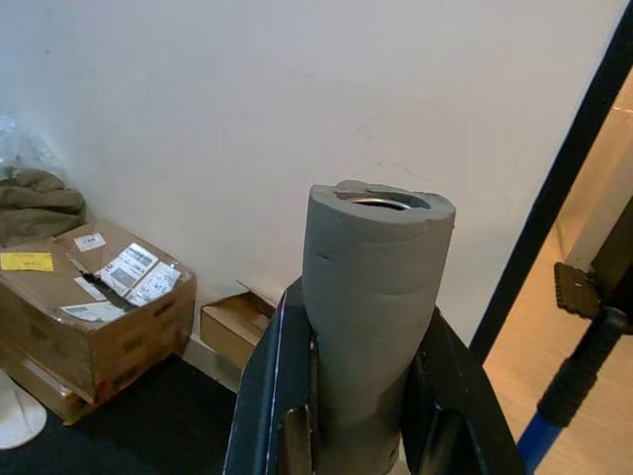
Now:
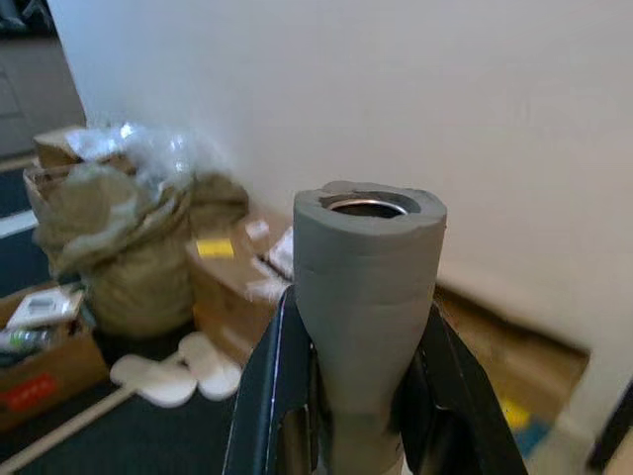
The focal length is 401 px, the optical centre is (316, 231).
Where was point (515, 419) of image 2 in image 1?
hidden
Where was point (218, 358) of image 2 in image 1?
[16, 399]
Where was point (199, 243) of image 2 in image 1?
[4, 255]
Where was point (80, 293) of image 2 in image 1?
out of view
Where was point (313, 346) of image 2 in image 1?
on the gripper
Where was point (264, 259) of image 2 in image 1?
[93, 279]
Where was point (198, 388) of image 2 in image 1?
out of view
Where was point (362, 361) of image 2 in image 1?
on the gripper
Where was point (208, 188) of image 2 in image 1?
[28, 190]
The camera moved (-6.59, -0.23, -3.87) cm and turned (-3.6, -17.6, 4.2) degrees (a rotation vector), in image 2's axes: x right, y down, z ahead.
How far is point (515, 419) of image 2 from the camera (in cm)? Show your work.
Same point in image 1: hidden, so can't triangulate
Estimated depth ≈ 69.6 cm
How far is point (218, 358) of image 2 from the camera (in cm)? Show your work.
Same point in image 1: (16, 399)
Lens distortion: small
Corrected for the turn = (16, 399) rotated by (3.6, 17.6, -4.2) degrees = (190, 362)
Parallax in x = 190 - 218 = -28 px
Pixels from centre = 190 - 316 = -126 px
Depth = (focal length * move right - pixels from centre * move ahead) / parallax = (401 * (-6.59) - (-126) * (-3.87)) / (-28) = (-2642.59 - 487.62) / (-28) = -3130.21 / (-28) = 111.8 cm
